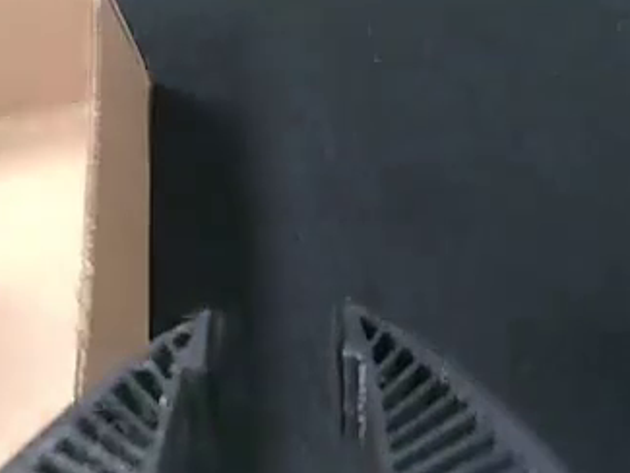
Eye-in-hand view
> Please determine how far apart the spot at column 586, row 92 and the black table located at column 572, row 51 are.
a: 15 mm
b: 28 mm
a
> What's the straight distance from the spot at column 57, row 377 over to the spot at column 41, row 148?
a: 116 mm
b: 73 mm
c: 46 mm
b
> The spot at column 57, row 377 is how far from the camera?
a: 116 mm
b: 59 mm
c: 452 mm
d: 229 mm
d
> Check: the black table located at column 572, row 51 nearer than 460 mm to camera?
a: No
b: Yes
b
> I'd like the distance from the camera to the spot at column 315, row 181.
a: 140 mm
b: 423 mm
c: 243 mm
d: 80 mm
c
